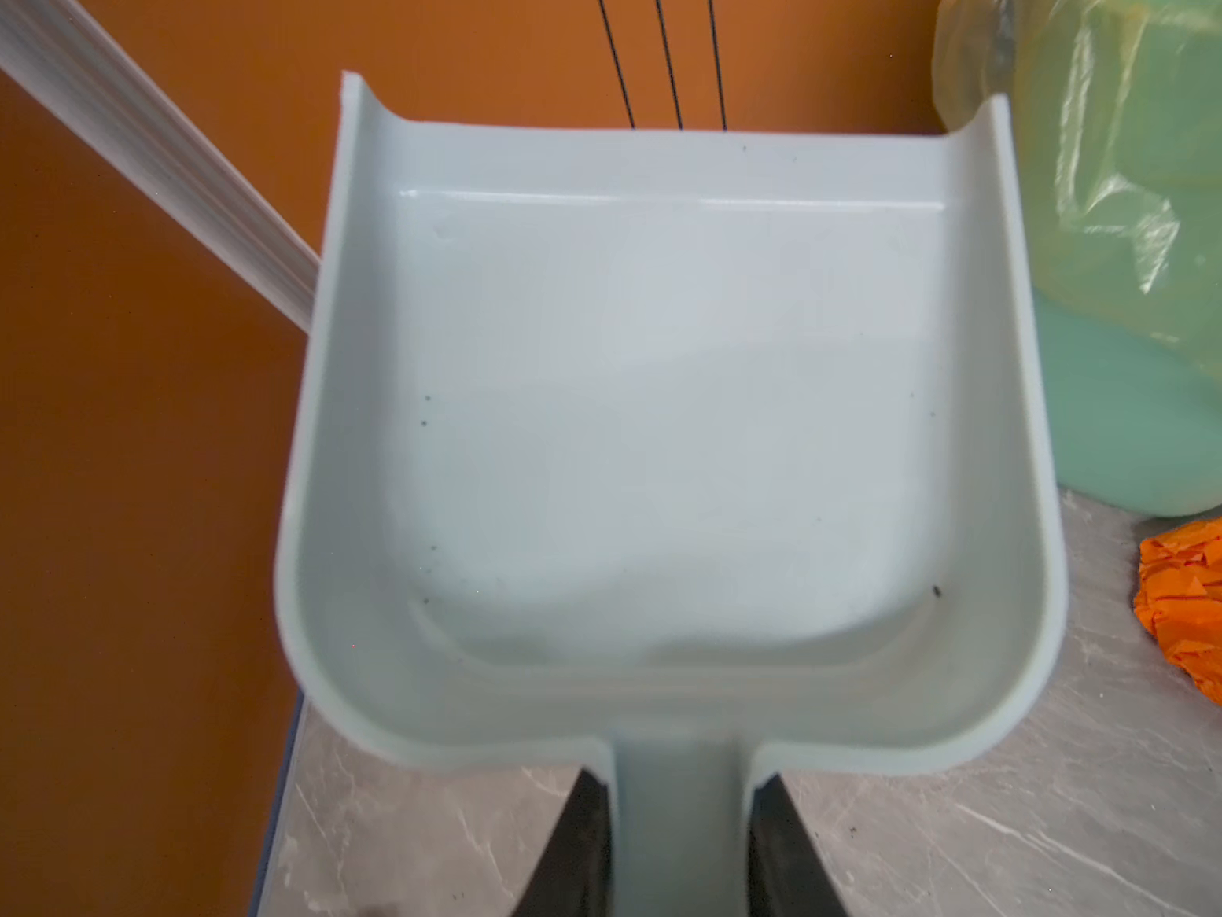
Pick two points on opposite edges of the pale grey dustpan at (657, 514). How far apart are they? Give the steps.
Actual size ≈ 12.1 cm
Edge pixels: (284, 501), (1061, 529)
Apparent size = √((1061 − 284)² + (529 − 501)²) = 778 px
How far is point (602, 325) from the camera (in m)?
0.114
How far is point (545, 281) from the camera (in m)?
0.114
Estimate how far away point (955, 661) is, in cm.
9.0
